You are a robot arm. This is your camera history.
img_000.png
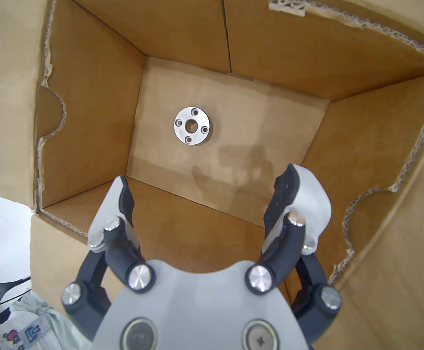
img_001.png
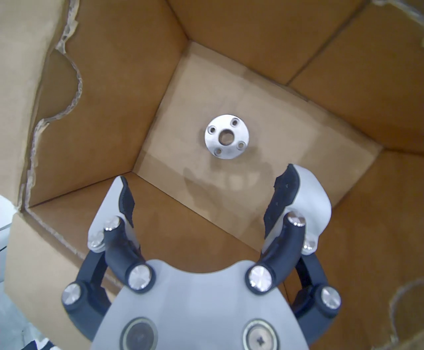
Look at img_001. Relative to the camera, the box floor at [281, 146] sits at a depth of 0.206 m.
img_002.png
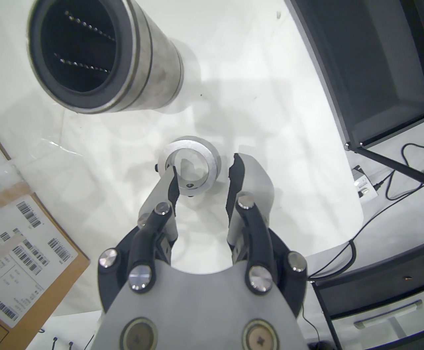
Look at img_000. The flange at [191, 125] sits 0.260 m from the camera.
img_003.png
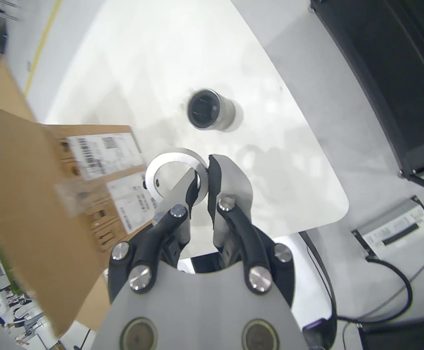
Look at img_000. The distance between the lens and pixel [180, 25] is 0.139 m.
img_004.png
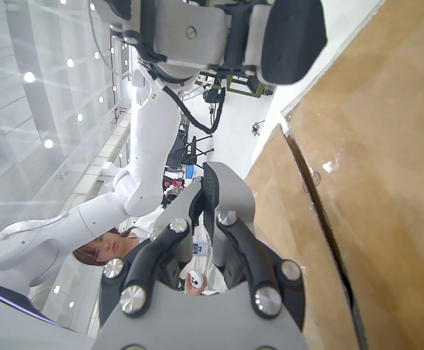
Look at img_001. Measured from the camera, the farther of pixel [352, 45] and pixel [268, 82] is pixel [268, 82].
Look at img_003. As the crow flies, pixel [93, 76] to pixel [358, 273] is 1.273 m.
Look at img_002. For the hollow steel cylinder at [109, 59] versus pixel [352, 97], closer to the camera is the hollow steel cylinder at [109, 59].
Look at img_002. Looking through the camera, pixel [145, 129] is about 0.132 m away.
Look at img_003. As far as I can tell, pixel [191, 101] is 0.208 m from the camera.
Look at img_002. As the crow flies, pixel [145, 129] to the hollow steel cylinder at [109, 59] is 0.053 m.
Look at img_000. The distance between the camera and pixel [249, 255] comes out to 0.198 m.
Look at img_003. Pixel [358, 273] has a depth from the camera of 0.648 m.
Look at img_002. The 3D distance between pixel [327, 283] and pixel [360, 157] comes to 0.716 m.
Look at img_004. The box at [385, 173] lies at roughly 0.077 m from the camera.
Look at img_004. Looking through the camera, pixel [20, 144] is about 3.302 m away.
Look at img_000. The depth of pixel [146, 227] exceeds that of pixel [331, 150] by 0.033 m.
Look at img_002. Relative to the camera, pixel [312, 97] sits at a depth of 0.105 m.
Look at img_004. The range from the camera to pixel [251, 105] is 2.027 m.
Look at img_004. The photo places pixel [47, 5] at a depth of 3.129 m.
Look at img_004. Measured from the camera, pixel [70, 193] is 4.657 m away.
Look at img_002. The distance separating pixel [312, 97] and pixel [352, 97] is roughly 0.639 m.
